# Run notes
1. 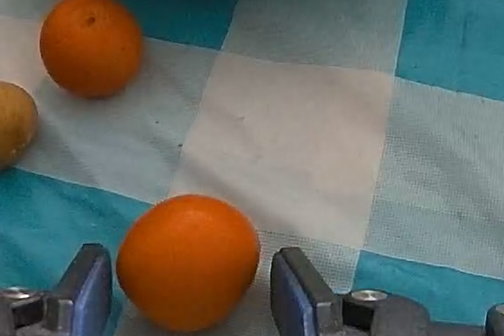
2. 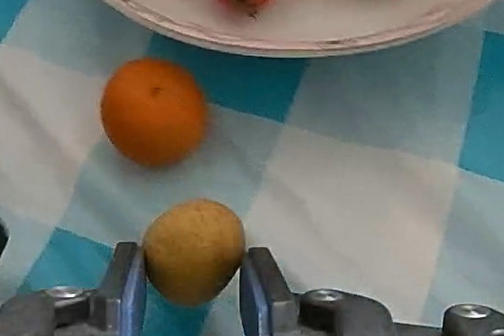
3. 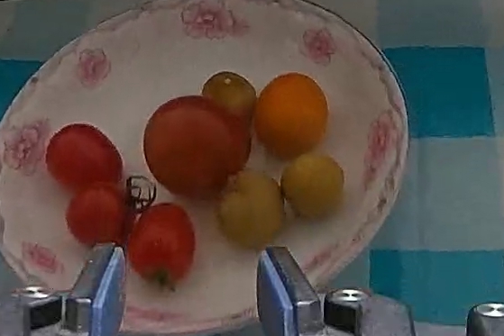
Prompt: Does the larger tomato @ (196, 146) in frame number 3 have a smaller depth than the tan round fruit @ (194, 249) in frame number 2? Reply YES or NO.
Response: NO

